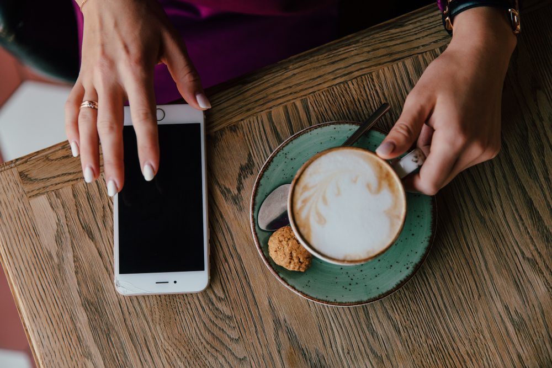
- How big is the depth gap between the white smartphone at pixel x=164, y=209 and the cappuccino cup at pixel x=349, y=203 in inches? Answer in JSON.
- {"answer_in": 2.1}
- Distance of the green speckled saucer from the lens in inches? Answer in JSON.
- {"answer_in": 14.2}
- what is distance of the oatmeal cookie to the camera
(in inches) Answer in JSON.
- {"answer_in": 13.7}
